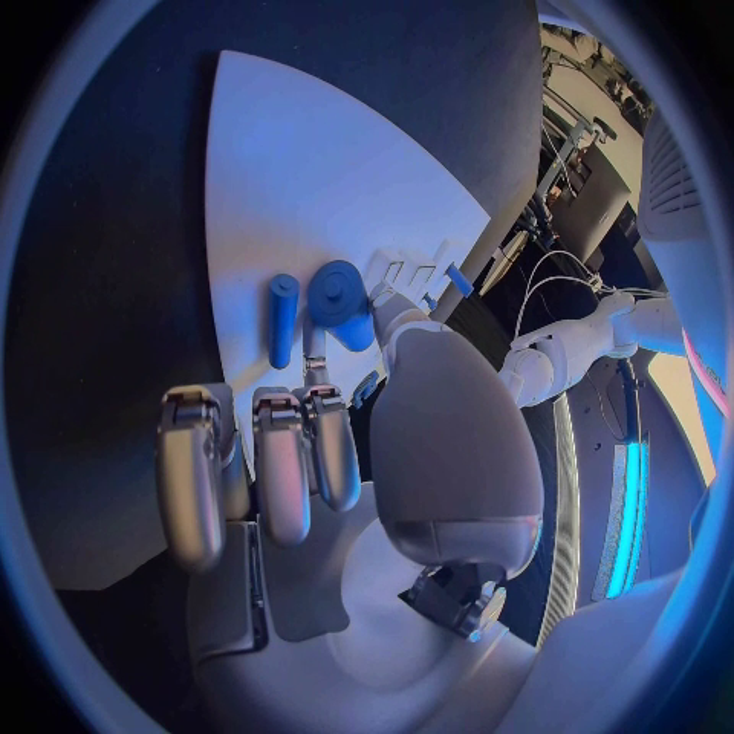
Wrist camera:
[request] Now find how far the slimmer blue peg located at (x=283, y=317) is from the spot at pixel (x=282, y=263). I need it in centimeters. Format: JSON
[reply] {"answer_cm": 2.1}
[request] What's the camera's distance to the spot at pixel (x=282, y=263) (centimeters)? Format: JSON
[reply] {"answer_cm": 9.2}
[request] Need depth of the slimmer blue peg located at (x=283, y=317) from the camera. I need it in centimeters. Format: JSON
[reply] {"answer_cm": 9.4}
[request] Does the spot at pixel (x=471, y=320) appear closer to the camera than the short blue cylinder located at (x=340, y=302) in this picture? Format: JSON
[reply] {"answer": false}
